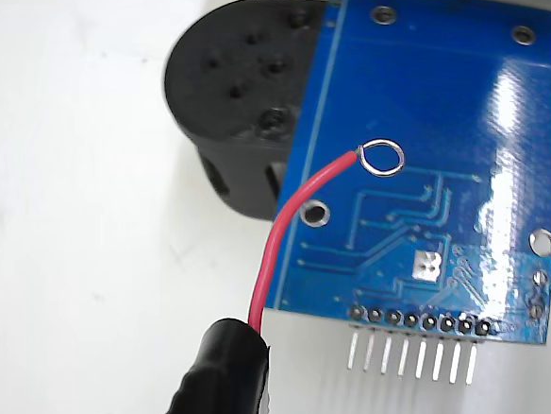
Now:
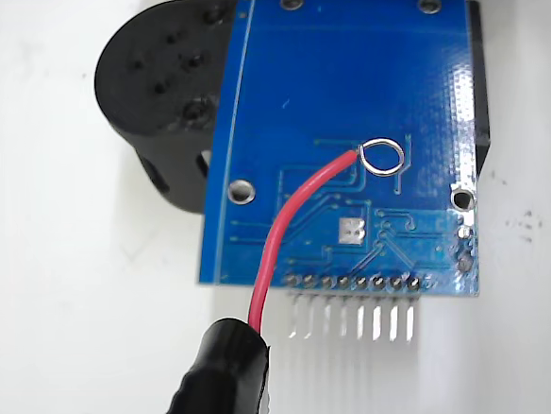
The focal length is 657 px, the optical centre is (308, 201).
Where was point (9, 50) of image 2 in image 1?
[67, 23]
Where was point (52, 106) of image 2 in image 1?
[108, 88]
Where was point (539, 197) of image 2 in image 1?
out of view
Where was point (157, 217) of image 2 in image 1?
[211, 219]
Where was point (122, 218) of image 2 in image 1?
[173, 216]
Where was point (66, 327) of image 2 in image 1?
[103, 321]
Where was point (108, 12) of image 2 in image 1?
out of view
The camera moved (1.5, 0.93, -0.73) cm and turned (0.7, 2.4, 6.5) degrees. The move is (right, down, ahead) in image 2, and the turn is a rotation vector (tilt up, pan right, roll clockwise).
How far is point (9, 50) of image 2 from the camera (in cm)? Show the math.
Same point in image 1: (67, 23)
Lens distortion: too large to triangulate
Estimated depth ≈ 33.3 cm
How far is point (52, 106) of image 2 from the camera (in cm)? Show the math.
Same point in image 1: (108, 88)
Lens distortion: too large to triangulate
Estimated depth ≈ 31.2 cm
